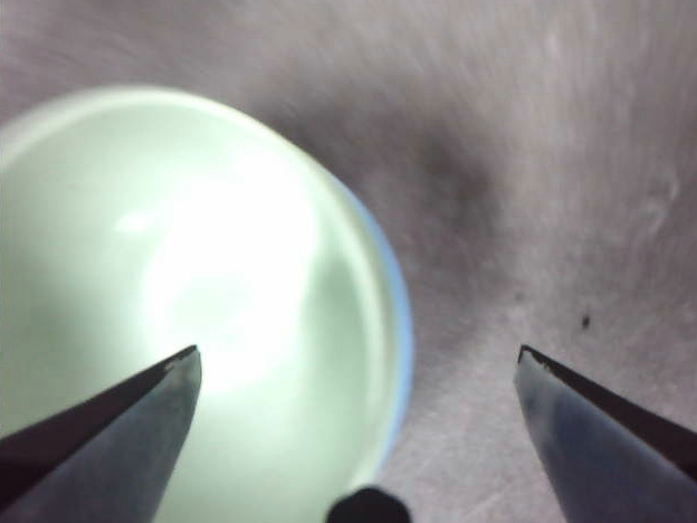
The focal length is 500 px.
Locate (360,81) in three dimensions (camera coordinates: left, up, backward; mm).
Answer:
(-5, 75, -209)

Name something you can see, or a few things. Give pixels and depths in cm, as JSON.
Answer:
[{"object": "green bowl", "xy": [197, 264], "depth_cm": 20.8}]

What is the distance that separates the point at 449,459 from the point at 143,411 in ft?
0.422

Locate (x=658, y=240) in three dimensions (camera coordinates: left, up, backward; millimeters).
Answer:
(-109, 7, -176)

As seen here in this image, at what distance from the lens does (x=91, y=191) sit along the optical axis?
7.32 inches

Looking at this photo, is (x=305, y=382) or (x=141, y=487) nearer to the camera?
(x=141, y=487)

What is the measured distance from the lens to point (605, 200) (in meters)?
0.181

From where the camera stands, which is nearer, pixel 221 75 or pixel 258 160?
pixel 258 160

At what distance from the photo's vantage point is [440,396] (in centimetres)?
19.4

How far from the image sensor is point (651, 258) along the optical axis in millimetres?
176

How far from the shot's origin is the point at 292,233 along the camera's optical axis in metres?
0.197

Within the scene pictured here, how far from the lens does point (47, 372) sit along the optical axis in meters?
0.181

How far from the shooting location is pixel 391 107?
0.671ft

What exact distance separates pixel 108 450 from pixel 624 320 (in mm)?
165

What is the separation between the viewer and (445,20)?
0.663 feet

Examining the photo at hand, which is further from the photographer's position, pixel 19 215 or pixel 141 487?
pixel 19 215

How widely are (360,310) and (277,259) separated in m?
0.040

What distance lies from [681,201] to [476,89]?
0.277ft
